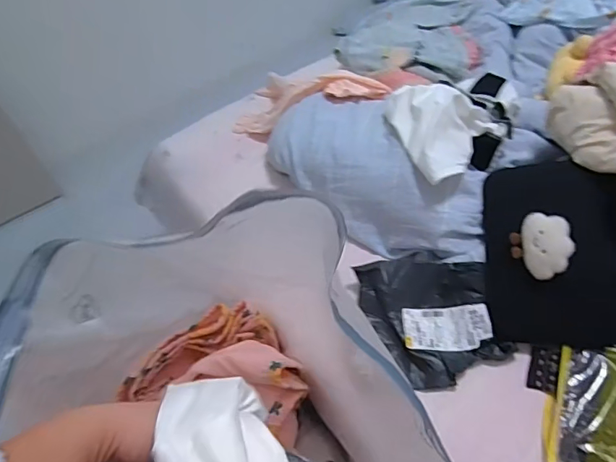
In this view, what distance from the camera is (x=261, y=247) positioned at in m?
0.905

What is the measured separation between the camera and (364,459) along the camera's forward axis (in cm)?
77.9

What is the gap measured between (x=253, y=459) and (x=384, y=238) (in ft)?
2.158

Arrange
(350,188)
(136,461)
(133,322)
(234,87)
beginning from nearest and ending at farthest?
1. (136,461)
2. (133,322)
3. (350,188)
4. (234,87)

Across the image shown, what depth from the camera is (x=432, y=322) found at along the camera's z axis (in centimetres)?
86.6

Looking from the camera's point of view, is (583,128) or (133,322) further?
(583,128)

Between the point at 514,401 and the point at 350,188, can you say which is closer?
the point at 514,401

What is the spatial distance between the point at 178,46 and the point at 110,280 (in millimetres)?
1807

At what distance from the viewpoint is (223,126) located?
1.232 m

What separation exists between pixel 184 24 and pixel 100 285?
1835 millimetres

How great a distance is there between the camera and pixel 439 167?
2.794 feet

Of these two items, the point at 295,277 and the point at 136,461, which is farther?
the point at 295,277

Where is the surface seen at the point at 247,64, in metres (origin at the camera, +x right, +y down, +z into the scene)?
(-0.298, -0.825, 2.383)

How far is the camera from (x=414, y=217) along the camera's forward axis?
0.903 metres

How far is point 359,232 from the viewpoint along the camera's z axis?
986 millimetres

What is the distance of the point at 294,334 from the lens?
90.7 centimetres

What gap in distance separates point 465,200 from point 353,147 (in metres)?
0.245

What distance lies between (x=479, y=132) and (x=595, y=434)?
1.778 ft

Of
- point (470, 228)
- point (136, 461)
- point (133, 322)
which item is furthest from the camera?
point (470, 228)

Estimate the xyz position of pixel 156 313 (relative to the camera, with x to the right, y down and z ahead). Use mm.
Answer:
(-235, 128, 750)

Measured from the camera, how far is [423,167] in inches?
34.26

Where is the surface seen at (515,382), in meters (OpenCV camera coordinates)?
(0.349, 0.254, 0.802)

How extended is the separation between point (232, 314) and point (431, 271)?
1.274 feet
